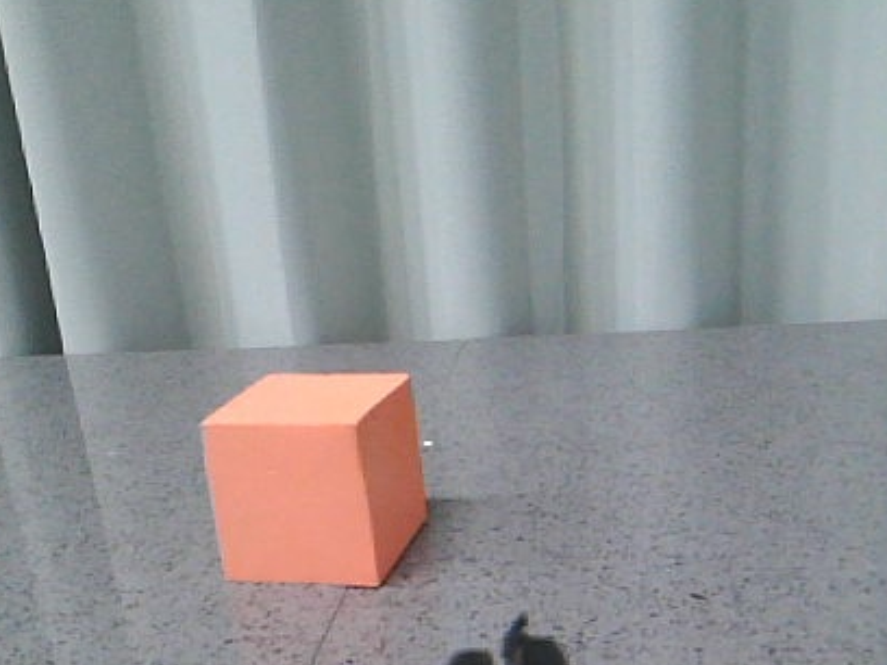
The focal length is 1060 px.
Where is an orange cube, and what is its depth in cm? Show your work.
Position in the image: (311, 457)
Edges: (209, 480), (422, 480)
Size in pixels = 422 − 209 = 213 px
True size ≈ 8.1 cm
Distance from the camera = focal length × true size ÷ size in pixels = 1060 × 8.1 ÷ 213 = 40.3 cm
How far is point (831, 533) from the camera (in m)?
0.393
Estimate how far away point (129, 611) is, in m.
0.378
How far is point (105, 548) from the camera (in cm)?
43.4
